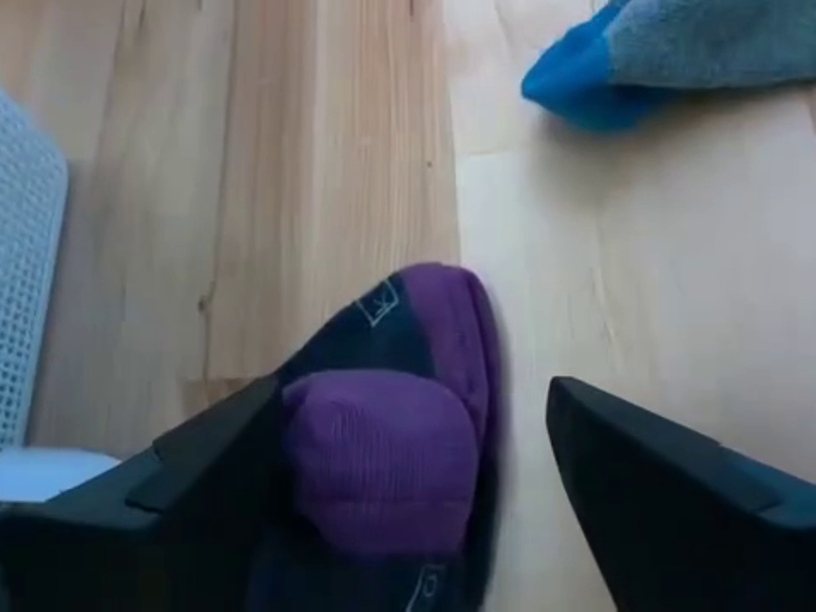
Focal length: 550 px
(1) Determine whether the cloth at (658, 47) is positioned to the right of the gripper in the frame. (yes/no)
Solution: yes
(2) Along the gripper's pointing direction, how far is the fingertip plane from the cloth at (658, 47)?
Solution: About 5.4 cm, forward only.
